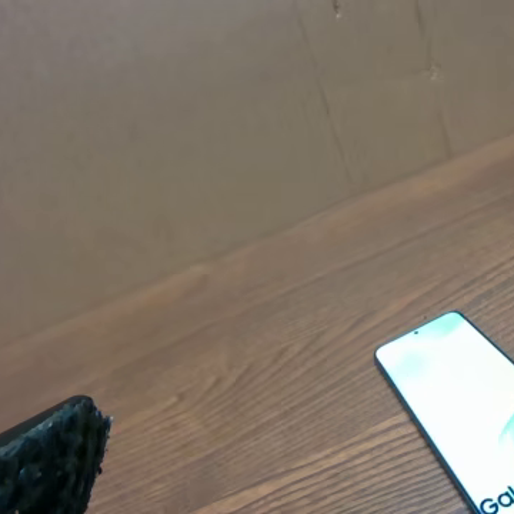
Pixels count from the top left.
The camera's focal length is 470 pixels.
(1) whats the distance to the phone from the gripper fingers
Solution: 21.9 centimetres
